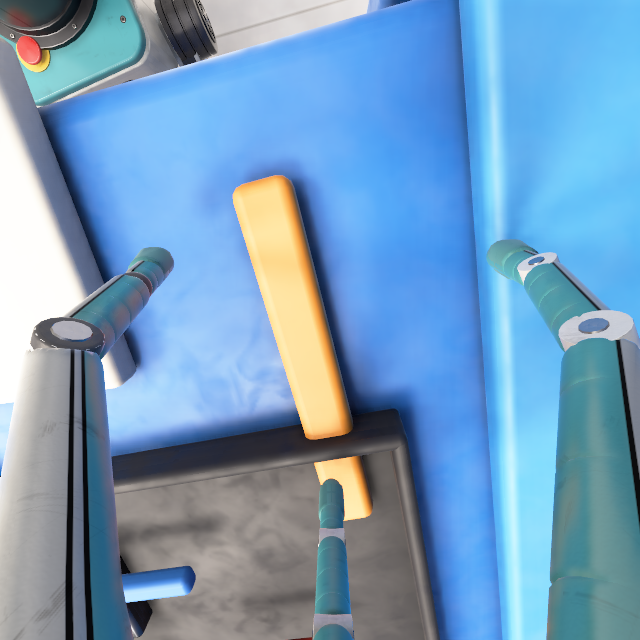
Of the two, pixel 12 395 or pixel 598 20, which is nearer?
pixel 598 20

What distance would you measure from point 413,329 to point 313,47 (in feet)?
0.564

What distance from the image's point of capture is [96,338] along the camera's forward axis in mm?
82

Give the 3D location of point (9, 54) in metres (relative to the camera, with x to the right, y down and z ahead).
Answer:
(-0.160, -0.137, 0.168)

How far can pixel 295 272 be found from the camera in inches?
7.34

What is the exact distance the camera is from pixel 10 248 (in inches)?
7.25

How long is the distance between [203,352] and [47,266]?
0.101 meters

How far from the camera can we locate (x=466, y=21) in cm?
15.4

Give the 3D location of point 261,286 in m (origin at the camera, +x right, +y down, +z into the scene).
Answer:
(-0.035, -0.020, 0.192)

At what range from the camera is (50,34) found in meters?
0.456

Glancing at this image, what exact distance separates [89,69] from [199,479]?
0.596 metres

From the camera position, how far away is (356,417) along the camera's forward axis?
23.6 centimetres

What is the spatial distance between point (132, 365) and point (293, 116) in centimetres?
19.1

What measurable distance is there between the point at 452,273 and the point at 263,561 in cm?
28.6

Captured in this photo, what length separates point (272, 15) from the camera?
77.0cm

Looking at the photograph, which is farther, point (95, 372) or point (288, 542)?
point (288, 542)

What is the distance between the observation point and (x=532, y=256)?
4.91 inches

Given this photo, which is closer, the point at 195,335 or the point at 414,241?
the point at 414,241

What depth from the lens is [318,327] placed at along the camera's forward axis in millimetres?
198

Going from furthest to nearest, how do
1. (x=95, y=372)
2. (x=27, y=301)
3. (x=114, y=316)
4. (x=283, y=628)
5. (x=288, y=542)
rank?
(x=283, y=628) > (x=288, y=542) > (x=27, y=301) > (x=114, y=316) > (x=95, y=372)

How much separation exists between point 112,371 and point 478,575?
351 mm

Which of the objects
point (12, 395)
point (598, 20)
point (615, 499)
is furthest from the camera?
point (12, 395)

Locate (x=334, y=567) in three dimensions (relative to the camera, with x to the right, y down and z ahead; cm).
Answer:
(0.6, 10.9, 14.4)
